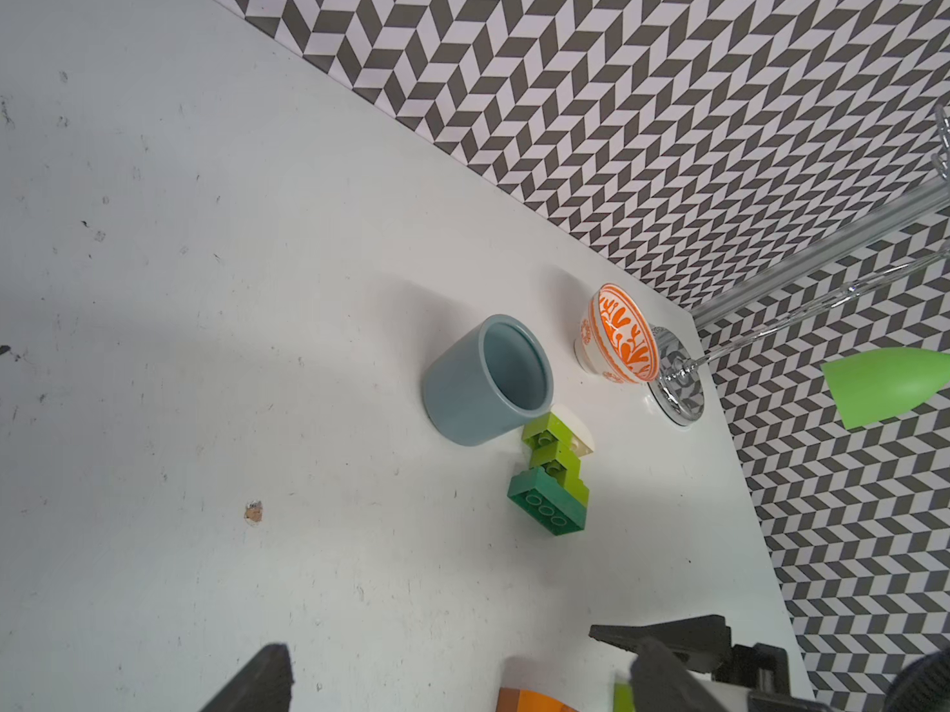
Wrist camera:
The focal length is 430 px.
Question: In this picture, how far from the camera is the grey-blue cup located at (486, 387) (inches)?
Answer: 11.6 inches.

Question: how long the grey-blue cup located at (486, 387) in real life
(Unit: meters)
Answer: 0.102 meters.

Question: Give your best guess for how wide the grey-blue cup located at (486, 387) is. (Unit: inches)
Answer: 2.8 inches.

